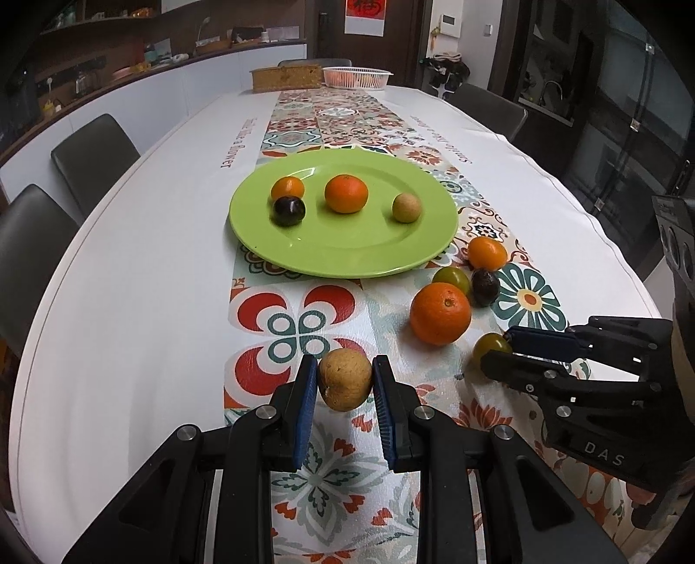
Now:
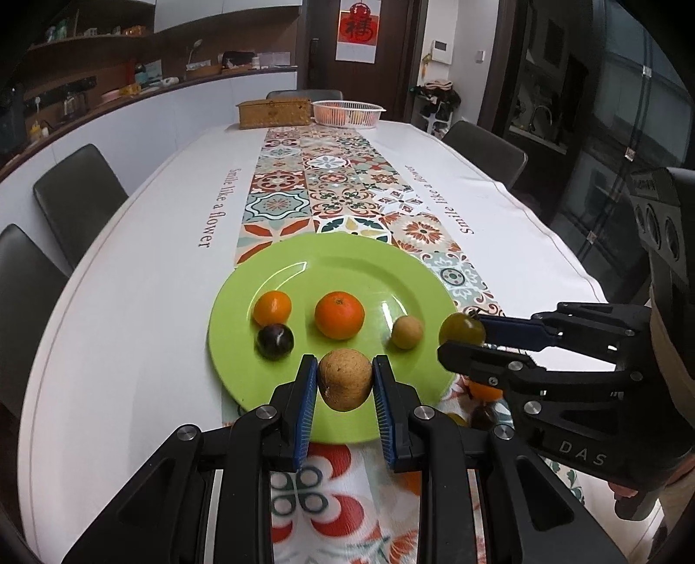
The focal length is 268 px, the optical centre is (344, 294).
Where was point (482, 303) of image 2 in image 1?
[478, 207]
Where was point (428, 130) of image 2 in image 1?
[438, 100]
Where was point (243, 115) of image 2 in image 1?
[256, 80]
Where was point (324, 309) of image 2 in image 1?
[333, 186]
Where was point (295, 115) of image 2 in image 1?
[306, 78]
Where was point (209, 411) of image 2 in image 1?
[221, 272]
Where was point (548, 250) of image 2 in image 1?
[547, 188]
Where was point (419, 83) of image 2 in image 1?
[428, 55]
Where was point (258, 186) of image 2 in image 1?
[274, 128]
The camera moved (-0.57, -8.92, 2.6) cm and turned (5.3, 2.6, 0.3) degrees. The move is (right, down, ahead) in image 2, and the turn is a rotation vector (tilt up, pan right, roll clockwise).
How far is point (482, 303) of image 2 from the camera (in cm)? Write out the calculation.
In image 1: (478, 207)
Lens distortion: too large to triangulate
Depth by eye ≈ 27.0 cm
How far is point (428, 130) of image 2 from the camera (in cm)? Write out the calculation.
In image 1: (438, 100)
Lens distortion: too large to triangulate
Depth by eye ≈ 173.4 cm
